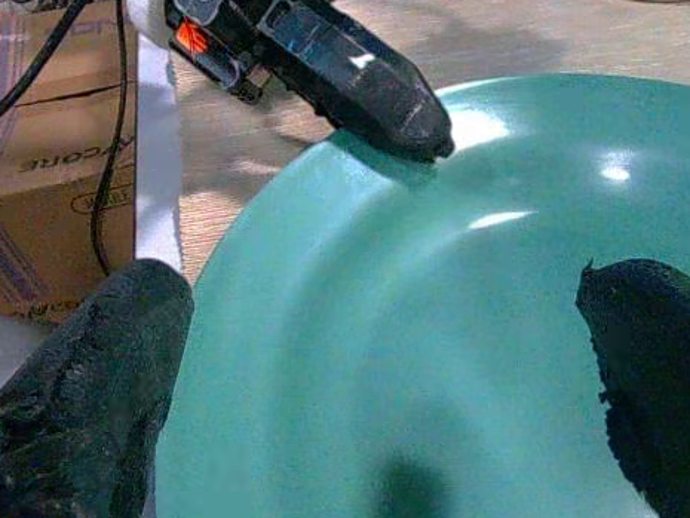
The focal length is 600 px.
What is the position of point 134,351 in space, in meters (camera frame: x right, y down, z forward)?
(-0.028, 0.012, 0.080)

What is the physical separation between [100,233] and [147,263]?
0.528m

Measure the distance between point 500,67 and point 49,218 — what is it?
1.477ft

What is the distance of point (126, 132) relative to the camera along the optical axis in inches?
22.42

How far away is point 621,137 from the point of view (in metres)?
0.202

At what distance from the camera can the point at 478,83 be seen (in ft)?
0.679

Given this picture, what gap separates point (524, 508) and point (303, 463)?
2.14 inches

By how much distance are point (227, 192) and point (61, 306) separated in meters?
0.500

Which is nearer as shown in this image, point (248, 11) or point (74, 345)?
point (74, 345)

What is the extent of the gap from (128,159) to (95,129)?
0.235 feet

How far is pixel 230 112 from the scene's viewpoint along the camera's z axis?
257 millimetres

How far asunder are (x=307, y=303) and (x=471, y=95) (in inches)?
3.68

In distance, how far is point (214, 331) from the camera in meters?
0.160

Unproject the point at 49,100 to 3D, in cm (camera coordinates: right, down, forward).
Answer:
(-31.6, -17.0, 63.0)

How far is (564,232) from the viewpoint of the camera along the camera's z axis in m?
0.196

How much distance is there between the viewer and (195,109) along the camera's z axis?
259mm

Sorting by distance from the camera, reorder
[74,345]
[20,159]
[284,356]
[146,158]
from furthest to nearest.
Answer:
[20,159]
[146,158]
[284,356]
[74,345]

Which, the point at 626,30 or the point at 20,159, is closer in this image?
the point at 626,30

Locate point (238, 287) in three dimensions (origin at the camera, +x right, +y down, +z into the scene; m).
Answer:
(-0.030, 0.008, 0.169)

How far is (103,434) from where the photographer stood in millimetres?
71

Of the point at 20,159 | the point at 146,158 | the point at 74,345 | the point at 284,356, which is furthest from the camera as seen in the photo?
the point at 20,159

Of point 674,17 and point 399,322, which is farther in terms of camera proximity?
point 674,17

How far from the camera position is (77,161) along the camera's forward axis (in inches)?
21.71
